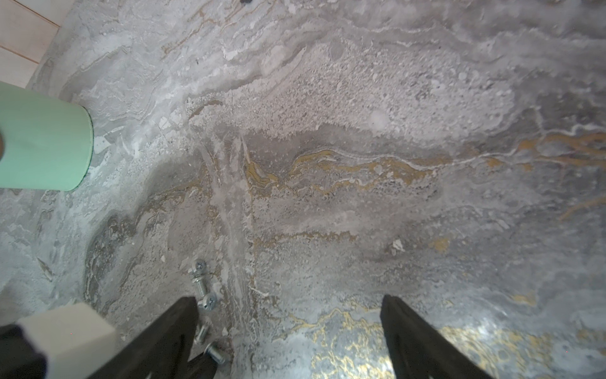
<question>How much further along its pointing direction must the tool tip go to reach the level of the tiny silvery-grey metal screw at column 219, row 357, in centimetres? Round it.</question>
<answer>The approach depth from the fingertips to the tiny silvery-grey metal screw at column 219, row 357 is about 3 centimetres.</answer>
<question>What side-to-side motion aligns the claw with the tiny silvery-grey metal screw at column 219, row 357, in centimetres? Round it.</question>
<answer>The side offset from the fingertips to the tiny silvery-grey metal screw at column 219, row 357 works out to 6 centimetres left.</answer>
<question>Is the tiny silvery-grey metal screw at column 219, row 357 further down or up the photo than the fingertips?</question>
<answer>In the photo, the tiny silvery-grey metal screw at column 219, row 357 appears further down.</answer>
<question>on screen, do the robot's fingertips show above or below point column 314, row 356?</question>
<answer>In the frame, the robot's fingertips are above point column 314, row 356.</answer>
